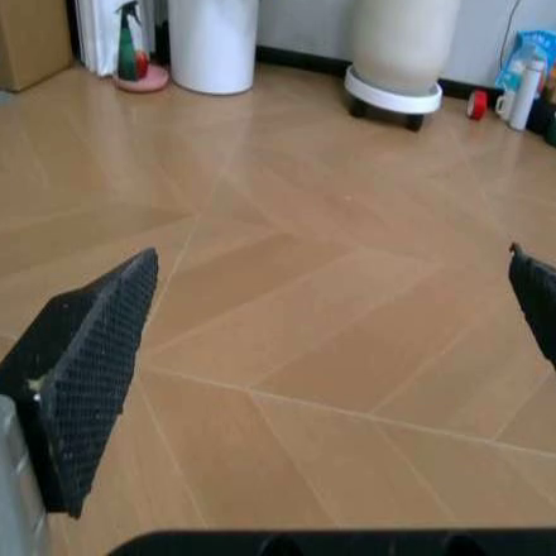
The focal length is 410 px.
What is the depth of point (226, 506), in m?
0.56
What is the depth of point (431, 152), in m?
1.52
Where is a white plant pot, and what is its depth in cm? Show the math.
Pixel: (212, 0)
Endpoints: (169, 22), (257, 22)
Size in the image = 257 − 169 = 88 px
Physical size ≈ 34.4 cm
Distance from the camera = focal length × physical size / size in the image = 410 × 34.4 / 88 = 160.3 cm
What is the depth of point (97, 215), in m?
0.99
